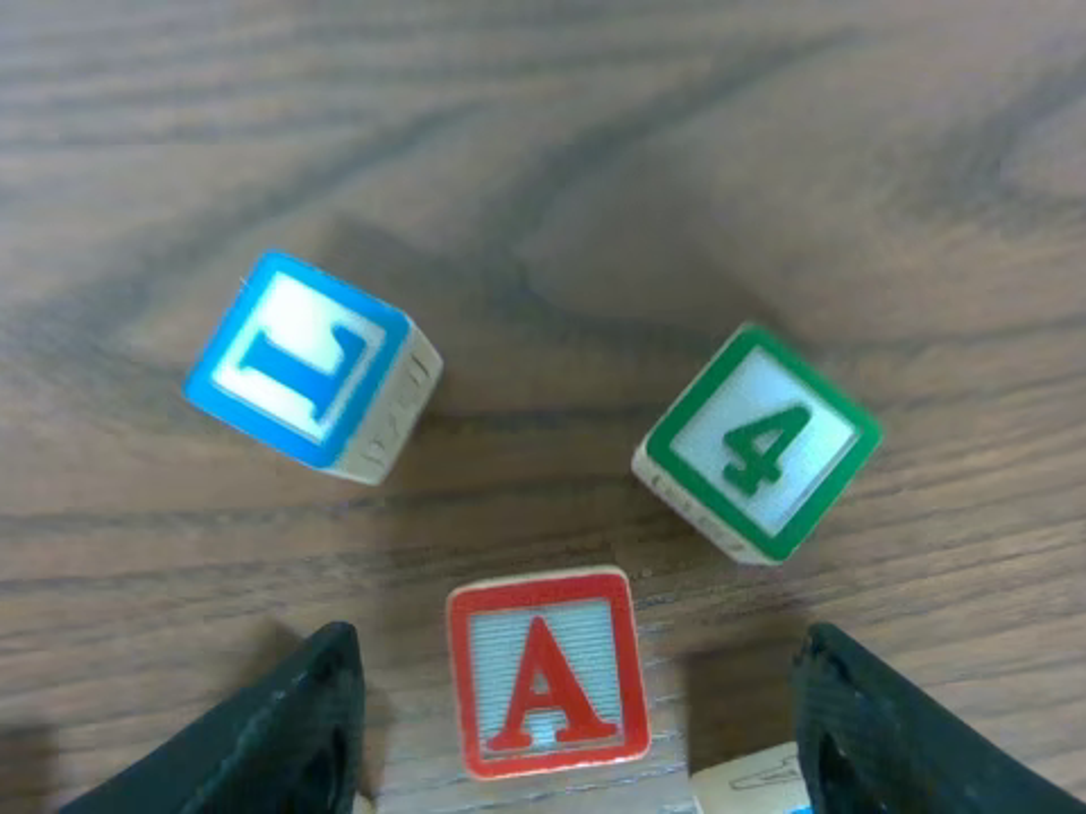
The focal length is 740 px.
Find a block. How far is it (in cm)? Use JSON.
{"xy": [317, 371], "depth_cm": 12.4}
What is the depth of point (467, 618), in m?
0.12
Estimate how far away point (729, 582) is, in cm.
14.7
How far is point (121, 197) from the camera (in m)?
0.16
